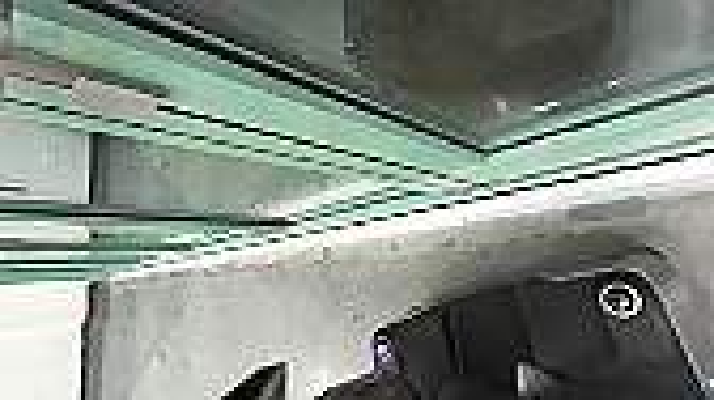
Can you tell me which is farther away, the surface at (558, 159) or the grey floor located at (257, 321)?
grey floor located at (257, 321)
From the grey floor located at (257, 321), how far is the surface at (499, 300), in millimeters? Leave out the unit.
1391
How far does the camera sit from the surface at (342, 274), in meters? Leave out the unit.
1.50
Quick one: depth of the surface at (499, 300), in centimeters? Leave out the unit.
84
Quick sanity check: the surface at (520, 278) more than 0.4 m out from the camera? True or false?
true
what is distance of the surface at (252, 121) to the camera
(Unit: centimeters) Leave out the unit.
51
